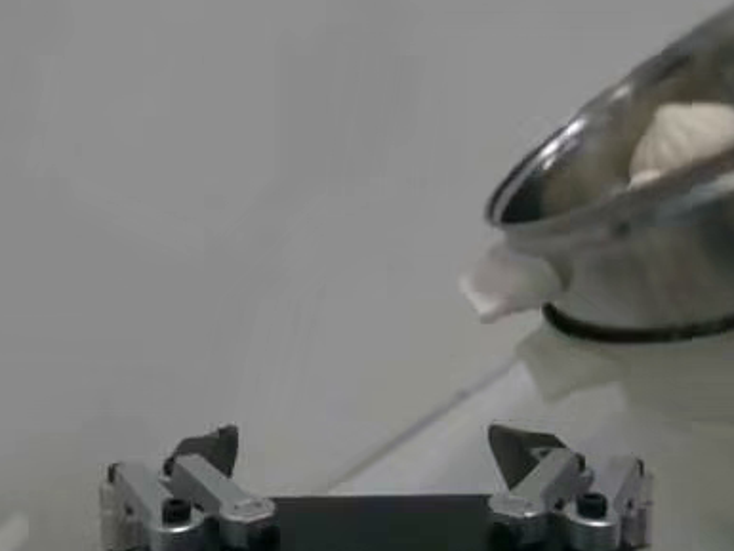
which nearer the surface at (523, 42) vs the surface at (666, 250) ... The surface at (666, 250)
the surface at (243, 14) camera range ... 0.630 meters
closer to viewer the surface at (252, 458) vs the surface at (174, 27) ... The surface at (174, 27)
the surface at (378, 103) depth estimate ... 0.664 meters
